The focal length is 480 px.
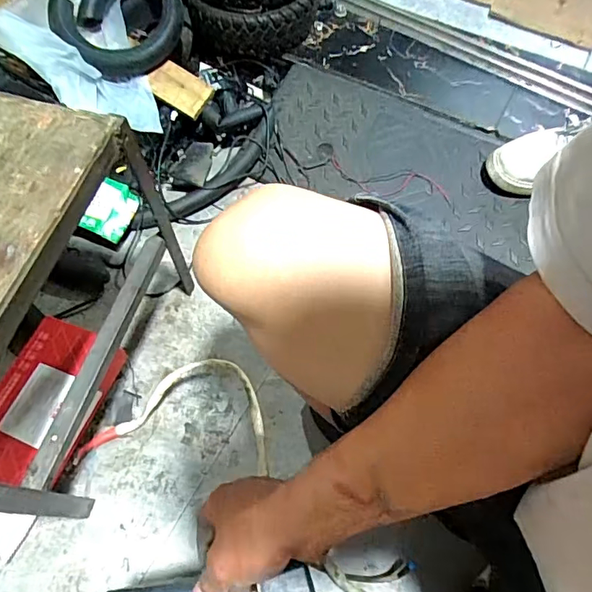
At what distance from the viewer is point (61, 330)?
0.665 m

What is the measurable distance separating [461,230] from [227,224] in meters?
0.598

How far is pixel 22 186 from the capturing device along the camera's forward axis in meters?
0.418

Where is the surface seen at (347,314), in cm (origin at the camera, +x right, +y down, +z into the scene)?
(3.5, 1.3, 33.7)

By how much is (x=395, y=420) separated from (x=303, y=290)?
10.3 centimetres

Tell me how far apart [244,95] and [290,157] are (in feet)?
0.644

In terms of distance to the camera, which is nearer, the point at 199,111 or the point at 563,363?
the point at 563,363

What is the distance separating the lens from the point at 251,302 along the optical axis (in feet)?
1.113

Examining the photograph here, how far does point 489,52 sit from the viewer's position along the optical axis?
994 mm

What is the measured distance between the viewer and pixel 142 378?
0.725 metres

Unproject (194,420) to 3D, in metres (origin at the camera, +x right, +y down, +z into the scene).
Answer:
(-0.147, 0.177, 0.700)

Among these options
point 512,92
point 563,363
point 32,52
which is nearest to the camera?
point 563,363

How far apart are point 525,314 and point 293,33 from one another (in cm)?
86.9

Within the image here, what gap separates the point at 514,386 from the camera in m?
0.282

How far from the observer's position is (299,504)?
1.142ft

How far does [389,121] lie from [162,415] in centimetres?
65.4

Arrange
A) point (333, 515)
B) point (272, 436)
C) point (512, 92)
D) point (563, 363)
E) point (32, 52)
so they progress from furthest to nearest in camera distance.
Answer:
point (512, 92) > point (32, 52) > point (272, 436) > point (333, 515) > point (563, 363)

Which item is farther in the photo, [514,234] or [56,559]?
[514,234]

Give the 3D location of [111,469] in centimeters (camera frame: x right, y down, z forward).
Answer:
(-25.1, 23.5, 66.5)

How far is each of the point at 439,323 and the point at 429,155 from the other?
24.97 inches

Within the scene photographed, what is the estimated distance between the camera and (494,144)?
2.895 feet

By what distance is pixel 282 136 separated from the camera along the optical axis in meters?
0.906

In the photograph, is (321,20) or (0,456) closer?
(0,456)
